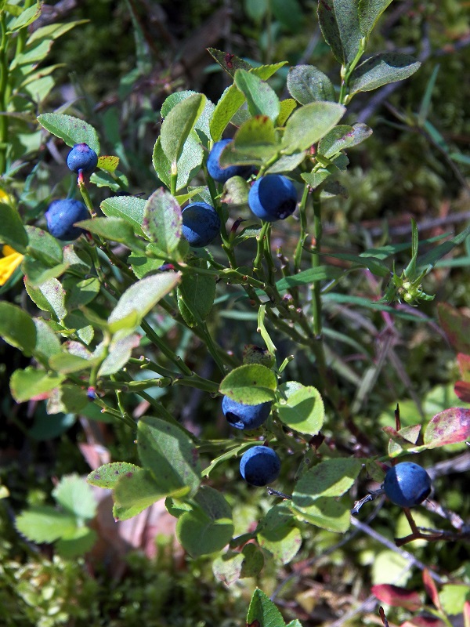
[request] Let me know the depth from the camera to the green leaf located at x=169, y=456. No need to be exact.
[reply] Roughly 15 cm from the viewpoint.
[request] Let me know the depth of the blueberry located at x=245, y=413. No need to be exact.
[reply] Roughly 16 cm from the viewpoint.
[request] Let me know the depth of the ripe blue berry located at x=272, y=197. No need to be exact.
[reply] Roughly 15 cm from the viewpoint.
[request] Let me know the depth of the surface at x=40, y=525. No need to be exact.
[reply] Roughly 27 cm from the viewpoint.
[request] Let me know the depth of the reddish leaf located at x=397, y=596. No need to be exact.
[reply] Roughly 22 cm from the viewpoint.
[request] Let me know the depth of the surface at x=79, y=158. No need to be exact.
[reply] Roughly 17 cm from the viewpoint.
